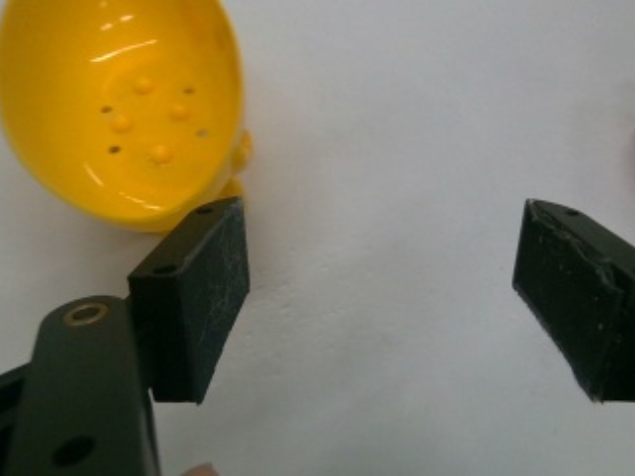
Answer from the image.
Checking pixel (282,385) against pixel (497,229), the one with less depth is pixel (282,385).
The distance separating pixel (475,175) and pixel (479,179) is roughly 0.1 in.
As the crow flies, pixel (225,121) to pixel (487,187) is 4.7 in.
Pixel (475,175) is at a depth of 7.8 in.
